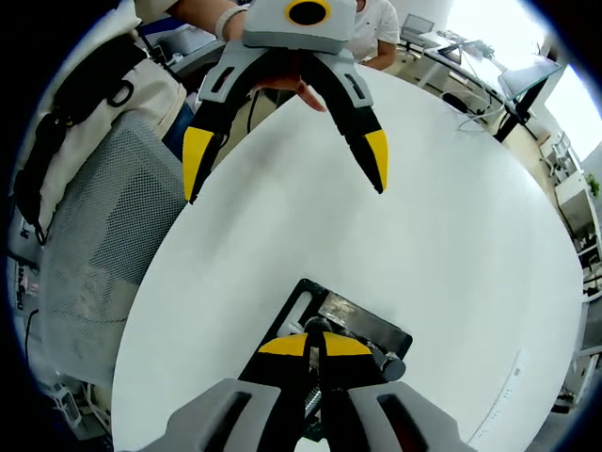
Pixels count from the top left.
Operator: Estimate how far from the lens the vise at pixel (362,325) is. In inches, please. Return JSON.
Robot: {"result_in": 5.7}
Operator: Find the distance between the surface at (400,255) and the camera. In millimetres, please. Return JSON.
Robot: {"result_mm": 206}
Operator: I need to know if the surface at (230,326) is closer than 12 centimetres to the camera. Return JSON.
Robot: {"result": false}
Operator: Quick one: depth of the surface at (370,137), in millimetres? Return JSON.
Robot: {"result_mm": 131}
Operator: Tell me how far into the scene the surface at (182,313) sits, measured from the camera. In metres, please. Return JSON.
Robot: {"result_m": 0.188}
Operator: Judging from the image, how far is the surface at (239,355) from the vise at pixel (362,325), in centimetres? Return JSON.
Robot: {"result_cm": 13.2}
